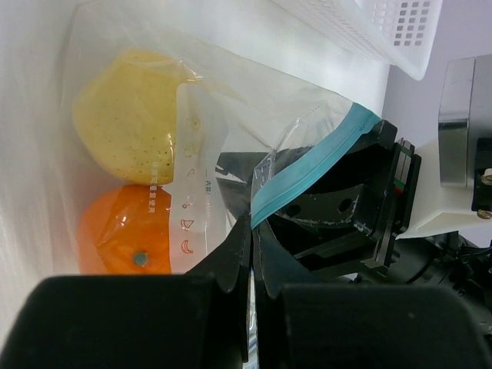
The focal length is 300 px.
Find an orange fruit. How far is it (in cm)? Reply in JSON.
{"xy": [124, 227], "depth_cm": 18.3}
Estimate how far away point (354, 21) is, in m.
0.224
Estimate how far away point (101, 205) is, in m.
0.189
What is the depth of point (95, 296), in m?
0.033
